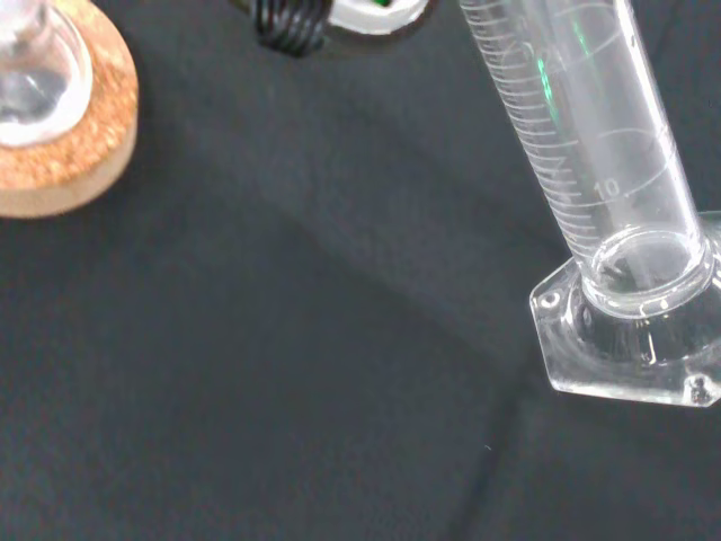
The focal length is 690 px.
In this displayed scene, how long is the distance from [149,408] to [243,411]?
0.111 feet

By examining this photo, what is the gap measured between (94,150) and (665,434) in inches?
10.73

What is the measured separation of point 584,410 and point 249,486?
0.15 metres

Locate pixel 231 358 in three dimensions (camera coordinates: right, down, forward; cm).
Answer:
(-5.0, 3.3, 26.2)

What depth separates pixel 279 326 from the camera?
10.69 inches

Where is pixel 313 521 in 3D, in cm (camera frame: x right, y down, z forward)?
(-1.9, 9.3, 25.7)

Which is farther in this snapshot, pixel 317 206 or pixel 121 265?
pixel 317 206

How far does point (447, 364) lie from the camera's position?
0.29m

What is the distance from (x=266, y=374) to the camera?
265 millimetres

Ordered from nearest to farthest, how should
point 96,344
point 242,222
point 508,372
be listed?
point 96,344
point 242,222
point 508,372

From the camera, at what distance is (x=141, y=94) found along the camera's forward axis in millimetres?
275

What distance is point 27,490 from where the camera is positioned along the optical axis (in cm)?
22.9

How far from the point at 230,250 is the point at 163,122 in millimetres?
58

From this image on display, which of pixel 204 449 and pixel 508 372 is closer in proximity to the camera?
pixel 204 449

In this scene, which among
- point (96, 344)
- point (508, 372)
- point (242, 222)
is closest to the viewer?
point (96, 344)

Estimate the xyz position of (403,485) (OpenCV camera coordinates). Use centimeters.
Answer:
(1.6, 8.4, 27.3)

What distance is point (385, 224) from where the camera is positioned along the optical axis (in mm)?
299

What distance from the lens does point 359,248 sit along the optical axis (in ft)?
0.96

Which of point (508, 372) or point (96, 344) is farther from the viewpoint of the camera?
point (508, 372)

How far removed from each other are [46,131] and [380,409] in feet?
0.52

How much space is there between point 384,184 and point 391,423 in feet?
0.34

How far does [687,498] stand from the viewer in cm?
31.6

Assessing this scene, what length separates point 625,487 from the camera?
0.31 m
